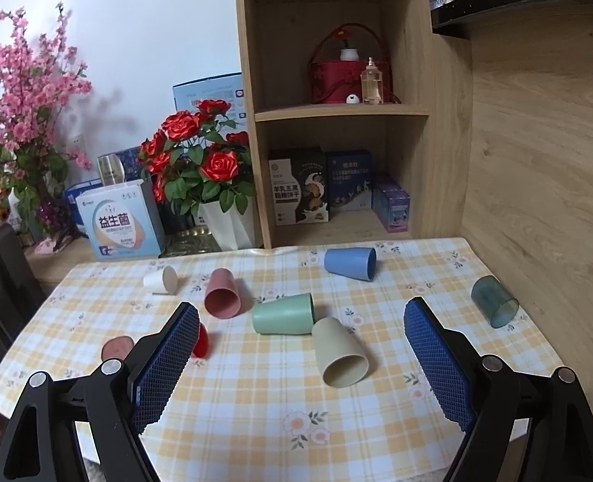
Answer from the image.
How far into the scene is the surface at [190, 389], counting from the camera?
0.406m.
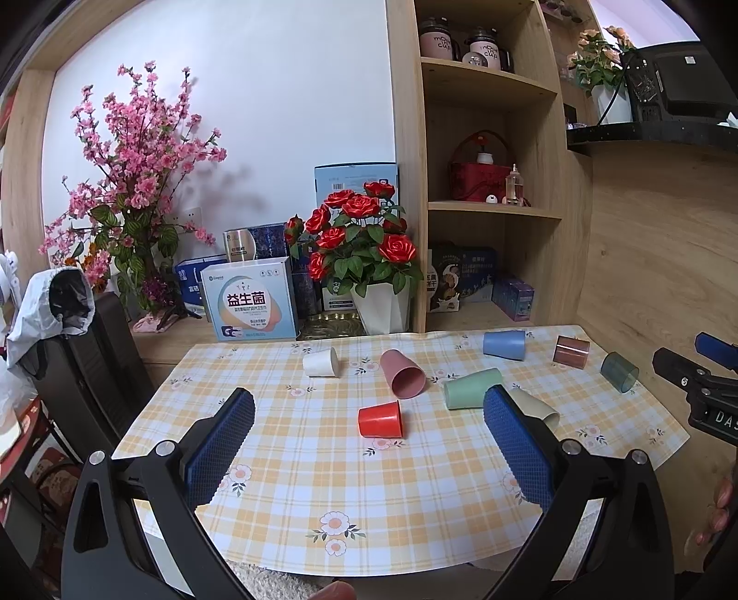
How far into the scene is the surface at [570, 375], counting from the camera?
0.534m.
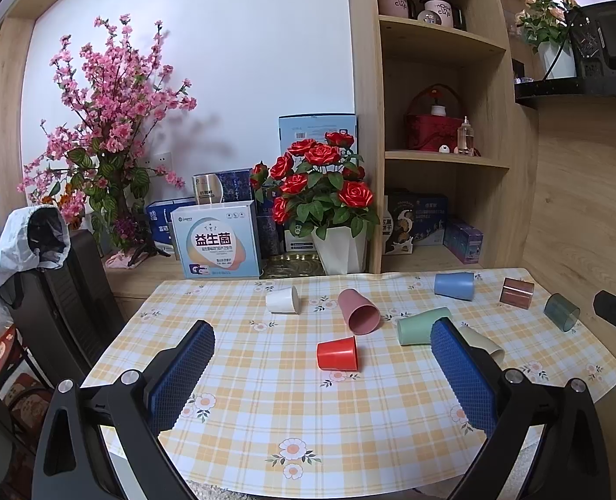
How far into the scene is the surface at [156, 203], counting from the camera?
1.003m.
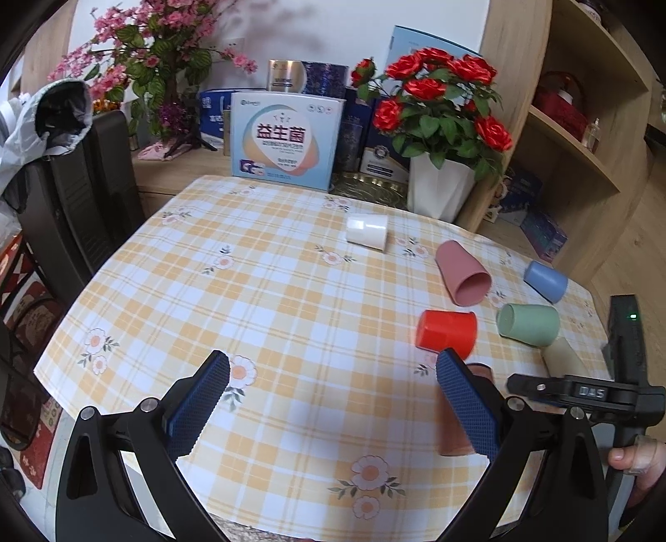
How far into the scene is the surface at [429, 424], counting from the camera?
0.236m.
